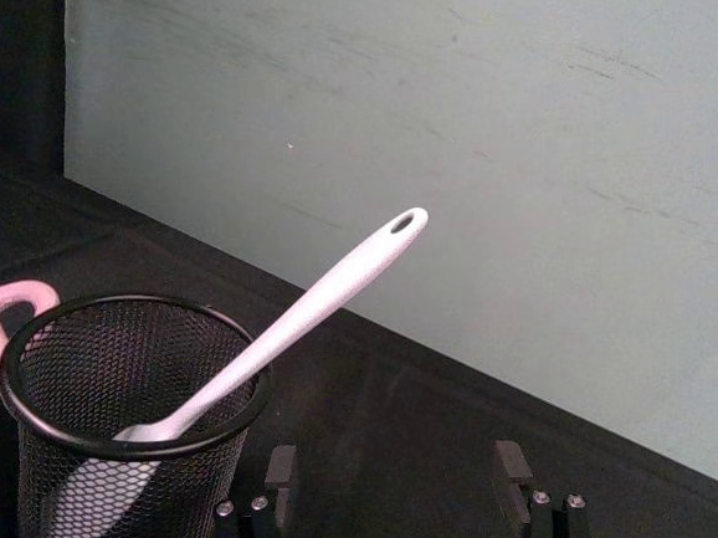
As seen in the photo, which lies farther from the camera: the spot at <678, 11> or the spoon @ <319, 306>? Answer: the spot at <678, 11>
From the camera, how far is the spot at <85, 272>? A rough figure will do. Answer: 38cm
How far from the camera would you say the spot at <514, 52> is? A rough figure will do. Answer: 60cm
